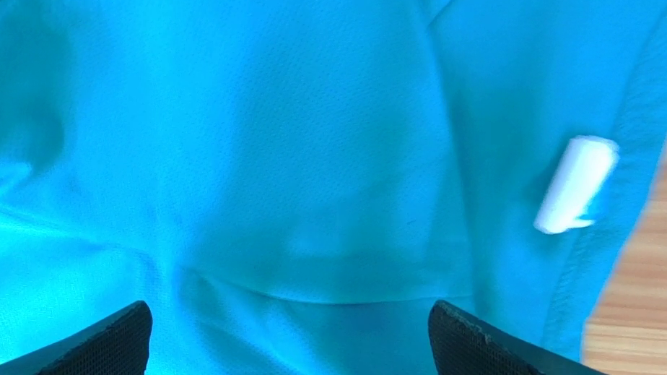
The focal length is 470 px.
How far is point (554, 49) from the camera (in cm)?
13.0
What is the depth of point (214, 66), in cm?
14.4
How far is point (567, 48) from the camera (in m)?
0.129
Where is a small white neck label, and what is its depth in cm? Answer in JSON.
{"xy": [575, 184], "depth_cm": 13.4}
